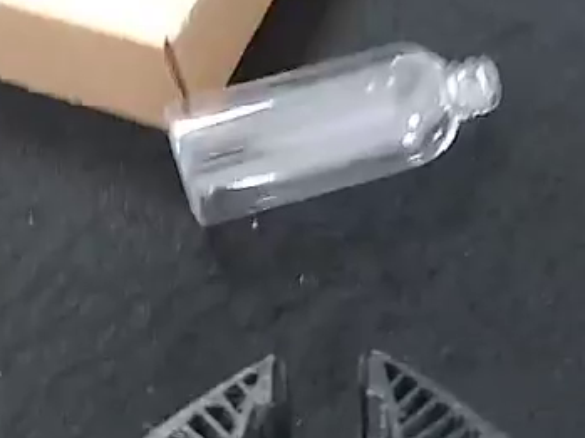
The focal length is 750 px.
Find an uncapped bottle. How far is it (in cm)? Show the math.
Pixel: (317, 130)
Endpoints: (177, 167), (499, 81)
Apparent span = √((499 - 177)² + (167 - 81)²) = 333 px
Physical span ≈ 11.6 cm
Distance from the camera = focal length × physical span / apparent span = 750 × 11.6 / 333 = 26.1 cm
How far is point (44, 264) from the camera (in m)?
0.25
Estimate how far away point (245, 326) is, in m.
0.24
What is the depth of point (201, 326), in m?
0.24
